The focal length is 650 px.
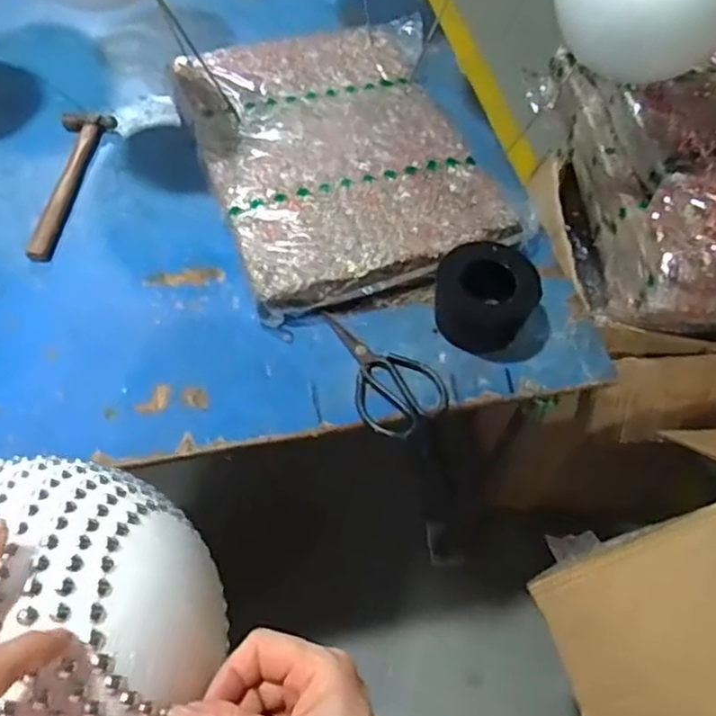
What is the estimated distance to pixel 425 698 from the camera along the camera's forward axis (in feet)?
4.390

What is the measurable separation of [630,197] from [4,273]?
2.705ft

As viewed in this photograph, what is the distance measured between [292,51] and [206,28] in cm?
26.4

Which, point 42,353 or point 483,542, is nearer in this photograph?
point 42,353

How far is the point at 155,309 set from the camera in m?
0.798

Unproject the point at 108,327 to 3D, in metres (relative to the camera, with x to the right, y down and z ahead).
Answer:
(-0.297, -0.036, 0.782)

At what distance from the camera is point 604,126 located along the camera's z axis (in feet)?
3.100

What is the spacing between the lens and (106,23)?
1.196 m

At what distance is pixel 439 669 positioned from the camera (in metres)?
1.342

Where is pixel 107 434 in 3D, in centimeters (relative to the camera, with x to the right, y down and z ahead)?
(-26.6, 8.1, 70.0)

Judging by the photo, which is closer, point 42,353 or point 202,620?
point 202,620

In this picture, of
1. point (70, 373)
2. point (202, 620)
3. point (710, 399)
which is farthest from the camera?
point (710, 399)

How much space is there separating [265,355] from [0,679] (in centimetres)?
55.2

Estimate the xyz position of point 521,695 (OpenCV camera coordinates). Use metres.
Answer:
(0.317, 0.656, 1.278)

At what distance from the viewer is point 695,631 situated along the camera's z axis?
759 mm

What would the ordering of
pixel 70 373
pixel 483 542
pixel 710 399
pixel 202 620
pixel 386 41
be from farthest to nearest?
pixel 483 542
pixel 386 41
pixel 710 399
pixel 70 373
pixel 202 620

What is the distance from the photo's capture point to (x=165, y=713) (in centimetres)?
28.6

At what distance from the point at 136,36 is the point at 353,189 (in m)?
0.628

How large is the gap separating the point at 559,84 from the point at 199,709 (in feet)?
3.506

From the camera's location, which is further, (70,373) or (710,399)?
(710,399)

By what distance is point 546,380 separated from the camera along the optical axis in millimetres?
766

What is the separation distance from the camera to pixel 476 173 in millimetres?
892

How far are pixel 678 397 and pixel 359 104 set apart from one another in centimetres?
62.7
